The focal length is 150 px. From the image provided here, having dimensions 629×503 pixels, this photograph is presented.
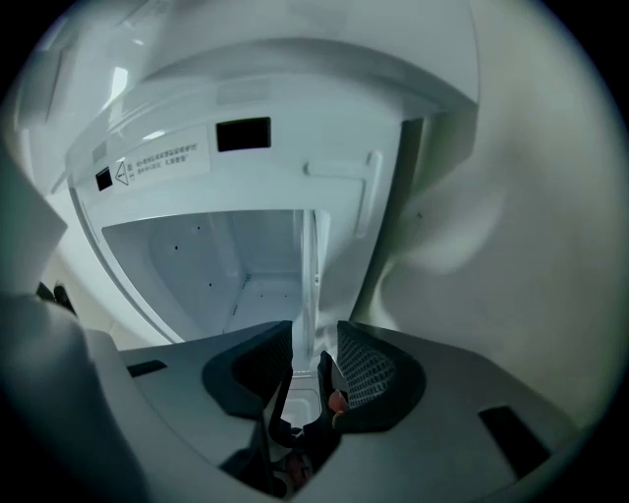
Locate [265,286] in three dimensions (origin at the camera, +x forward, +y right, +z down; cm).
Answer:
(40.1, -13.9, 10.2)

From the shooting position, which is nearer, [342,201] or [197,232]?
[342,201]

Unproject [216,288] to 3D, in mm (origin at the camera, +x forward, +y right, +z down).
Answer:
(278, -210, 82)

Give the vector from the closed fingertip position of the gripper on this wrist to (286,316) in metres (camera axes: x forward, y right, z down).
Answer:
(0.225, -0.061, 0.105)

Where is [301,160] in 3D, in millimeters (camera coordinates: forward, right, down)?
(58, -6, -39)

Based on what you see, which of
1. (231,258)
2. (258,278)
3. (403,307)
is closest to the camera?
(403,307)

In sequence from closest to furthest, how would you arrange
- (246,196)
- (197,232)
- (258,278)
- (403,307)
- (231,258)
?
1. (246,196)
2. (403,307)
3. (197,232)
4. (231,258)
5. (258,278)

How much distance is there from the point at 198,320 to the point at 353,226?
28.8 cm

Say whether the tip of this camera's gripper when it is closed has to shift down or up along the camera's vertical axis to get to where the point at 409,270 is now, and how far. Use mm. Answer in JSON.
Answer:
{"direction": "up", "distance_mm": 40}

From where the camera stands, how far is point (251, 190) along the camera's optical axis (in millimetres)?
63

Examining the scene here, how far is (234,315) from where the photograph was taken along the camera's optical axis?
1.011 ft

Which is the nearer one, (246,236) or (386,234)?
(386,234)

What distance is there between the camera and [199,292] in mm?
220

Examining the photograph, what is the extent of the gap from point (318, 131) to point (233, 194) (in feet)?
0.156

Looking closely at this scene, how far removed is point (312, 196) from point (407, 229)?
0.064 meters

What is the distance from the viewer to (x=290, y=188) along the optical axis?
6.5cm

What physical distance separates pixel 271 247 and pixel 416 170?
1.215 feet

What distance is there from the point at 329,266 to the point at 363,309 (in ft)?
0.223

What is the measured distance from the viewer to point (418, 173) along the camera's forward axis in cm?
7.0

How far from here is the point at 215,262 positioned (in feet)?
0.931

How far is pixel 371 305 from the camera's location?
128mm

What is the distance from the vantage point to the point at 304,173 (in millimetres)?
62

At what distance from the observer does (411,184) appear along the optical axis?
0.252 feet

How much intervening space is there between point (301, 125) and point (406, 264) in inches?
3.79

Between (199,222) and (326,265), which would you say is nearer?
(326,265)

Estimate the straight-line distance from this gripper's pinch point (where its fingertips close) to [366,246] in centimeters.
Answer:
7.0

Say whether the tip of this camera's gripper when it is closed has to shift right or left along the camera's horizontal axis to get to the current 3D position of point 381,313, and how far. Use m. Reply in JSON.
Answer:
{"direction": "right", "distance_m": 0.062}
